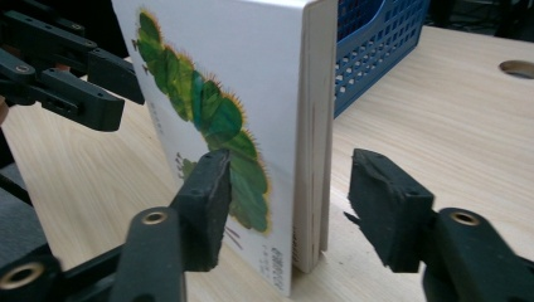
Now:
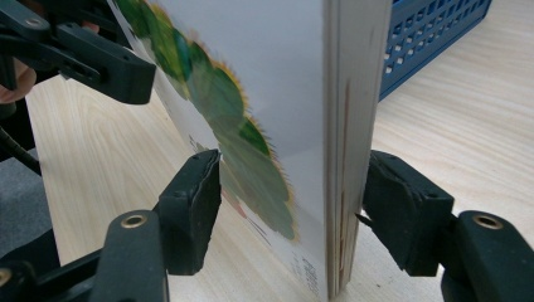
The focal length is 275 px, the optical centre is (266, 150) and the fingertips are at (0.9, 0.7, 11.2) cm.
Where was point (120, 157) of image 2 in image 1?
[108, 174]
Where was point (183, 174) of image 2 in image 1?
[197, 172]
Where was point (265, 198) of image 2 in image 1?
[246, 196]
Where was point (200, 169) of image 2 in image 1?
[214, 167]
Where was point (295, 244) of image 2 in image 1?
[267, 236]
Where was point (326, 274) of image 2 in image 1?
[291, 257]
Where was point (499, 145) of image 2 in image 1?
[428, 148]
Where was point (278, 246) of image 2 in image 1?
[250, 244]
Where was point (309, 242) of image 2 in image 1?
[279, 229]
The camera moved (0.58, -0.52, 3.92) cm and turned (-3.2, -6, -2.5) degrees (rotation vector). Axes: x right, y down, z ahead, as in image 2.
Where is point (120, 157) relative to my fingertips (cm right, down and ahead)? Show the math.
Same point in image 1: (108, 174)
Lens distortion: small
Corrected for the turn = (108, 174) rotated by (3.2, 6, 2.5) degrees = (144, 152)
Disparity in x = 144 − 120 = 24 px
Pixels from centre = 144 − 266 = -122 px
Depth = (focal length × move right − pixels from centre × move ahead) ÷ disparity = (275 × 0.58 − (-122) × 3.92) ÷ 24 = (159.5 − (-478.24)) ÷ 24 = 637.74 ÷ 24 = 26.6 cm
Right of the camera ≈ -14.3 cm
Down from the camera ≈ 0.7 cm
Offset = (right, down, depth) − fingertips = (-14.3, 0.7, 26.6) − (0.9, 0.7, 11.2) = (-15.2, 0.0, 15.4) cm
Would the fingertips close on that exact spot? no
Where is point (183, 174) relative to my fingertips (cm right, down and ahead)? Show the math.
Same point in image 1: (197, 172)
Lens distortion: small
Corrected for the turn = (197, 172) rotated by (3.2, 6, 2.5) degrees = (227, 154)
Disparity in x = 227 − 183 = 44 px
Pixels from centre = 227 − 266 = -39 px
Depth = (focal length × move right − pixels from centre × move ahead) ÷ disparity = (275 × 0.58 − (-39) × 3.92) ÷ 44 = (159.5 − (-152.88)) ÷ 44 = 312.38 ÷ 44 = 7.1 cm
Right of the camera = (x − centre x) × depth ÷ focal length = (183 − 266) × 7.1 ÷ 275 = -2.1 cm
Down from the camera = (y − centre y) × depth ÷ focal length = (174 − 150) × 7.1 ÷ 275 = 0.6 cm
Offset = (right, down, depth) − fingertips = (-2.1, 0.6, 7.1) − (0.9, 0.7, 11.2) = (-3.0, -0.1, -4.1) cm
Would the fingertips close on that exact spot? maybe
